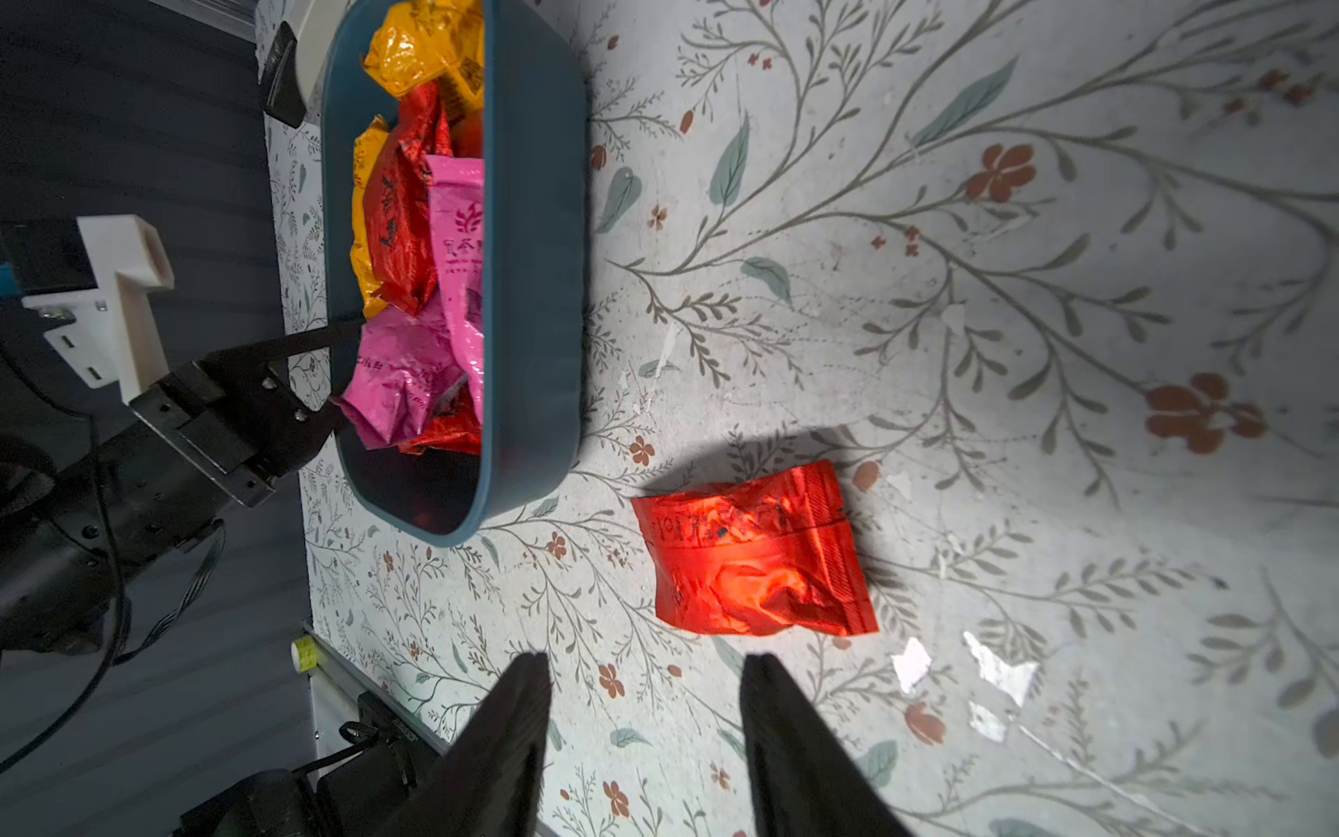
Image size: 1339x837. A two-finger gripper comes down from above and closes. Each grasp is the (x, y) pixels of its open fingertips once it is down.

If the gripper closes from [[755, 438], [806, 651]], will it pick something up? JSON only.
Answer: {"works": true}

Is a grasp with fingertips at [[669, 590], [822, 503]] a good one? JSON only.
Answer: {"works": false, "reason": "too_narrow"}

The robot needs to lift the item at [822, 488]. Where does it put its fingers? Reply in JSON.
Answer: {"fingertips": [[716, 451], [761, 646]]}

